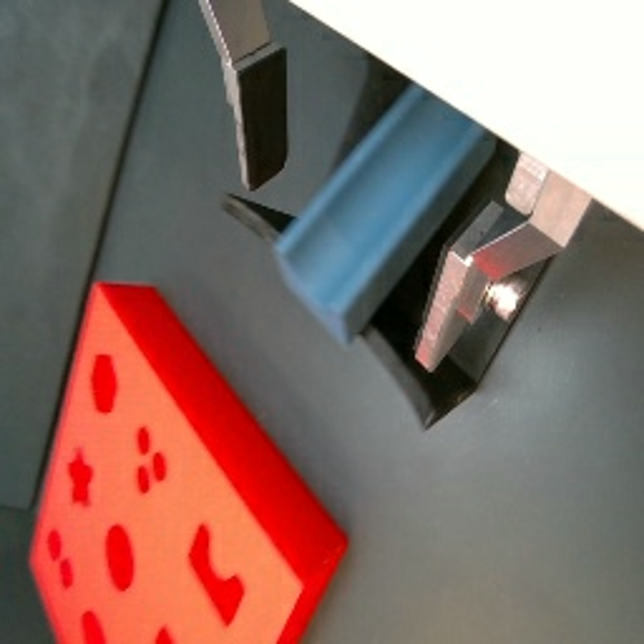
Give me the range from the camera to the spot at (444, 386). (in inches) Reply in plain English.
About 6.2 inches.

Quick one: depth of the spot at (584, 310)? (in inches) Reply in plain English.
About 6.7 inches from the camera.

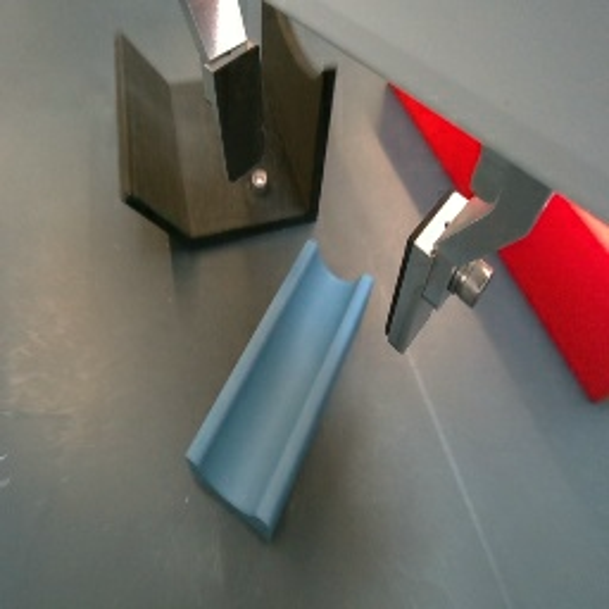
Give me the range from the camera to the spot at (51, 446). (in inches) Reply in plain English.
About 6.3 inches.

Quick one: depth of the spot at (586, 296)? (in inches) Reply in plain English.
About 7.2 inches from the camera.

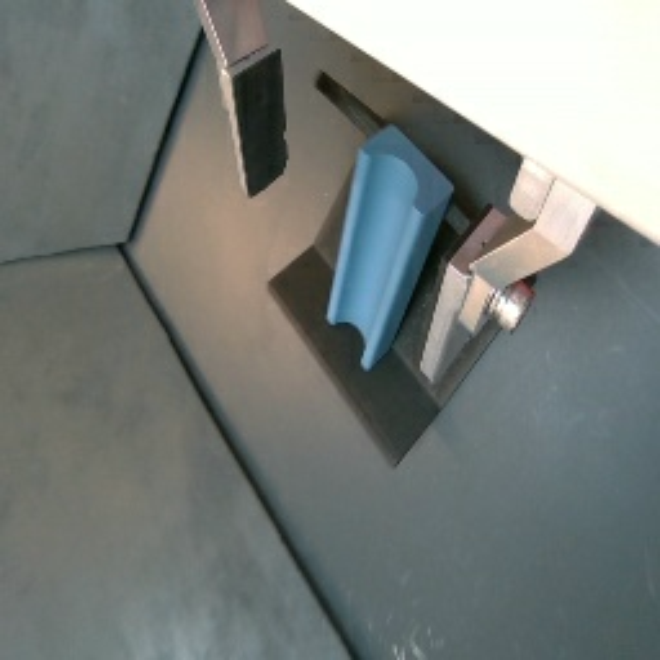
Give me the range from the camera to the spot at (434, 357). (in inches) Reply in plain English.
About 5.0 inches.

Quick one: depth of the spot at (638, 328)? (in inches) Reply in plain English.
About 7.7 inches from the camera.

